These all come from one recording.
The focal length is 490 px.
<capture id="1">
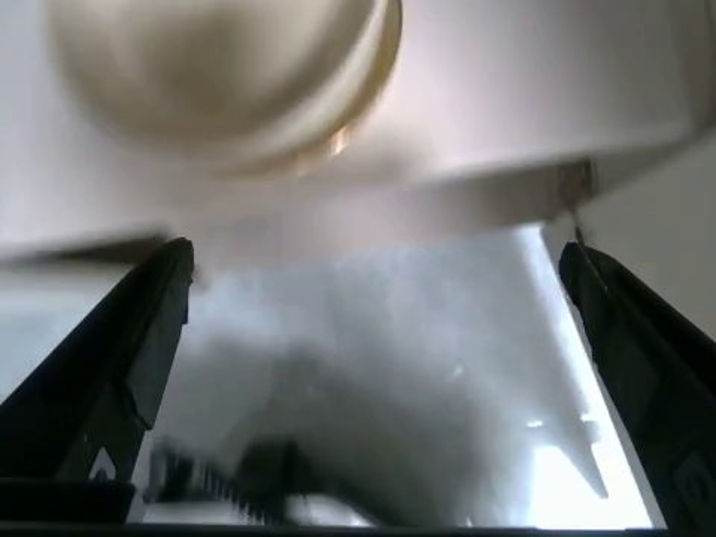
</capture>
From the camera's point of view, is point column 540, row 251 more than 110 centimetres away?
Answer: nope
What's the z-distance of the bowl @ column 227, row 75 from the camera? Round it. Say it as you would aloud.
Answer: twenty-two centimetres
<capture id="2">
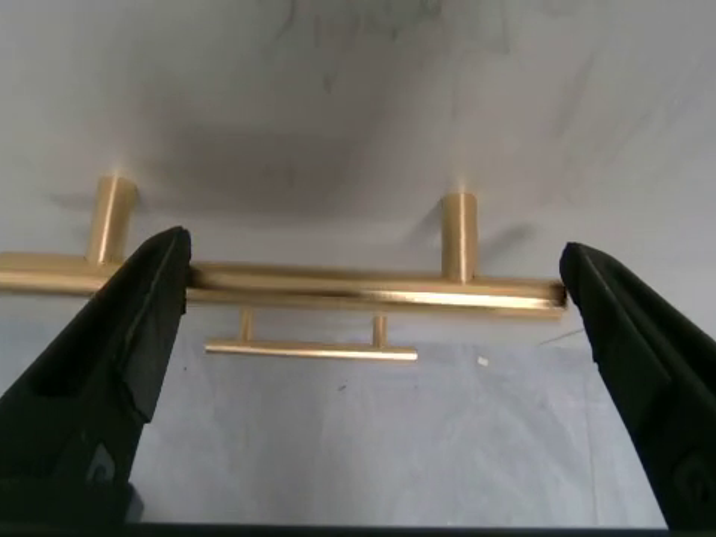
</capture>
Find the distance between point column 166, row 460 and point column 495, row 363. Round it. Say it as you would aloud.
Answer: thirty-seven centimetres
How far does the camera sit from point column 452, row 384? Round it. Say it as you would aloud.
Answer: fifty-three centimetres
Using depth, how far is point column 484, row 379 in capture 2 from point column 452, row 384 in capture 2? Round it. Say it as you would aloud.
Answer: three centimetres
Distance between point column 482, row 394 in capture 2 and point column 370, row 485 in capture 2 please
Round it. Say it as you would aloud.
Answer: fifteen centimetres
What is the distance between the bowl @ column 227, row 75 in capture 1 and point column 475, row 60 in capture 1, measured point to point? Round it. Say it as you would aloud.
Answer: twelve centimetres
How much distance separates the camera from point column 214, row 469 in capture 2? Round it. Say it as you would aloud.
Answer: fifty-one centimetres
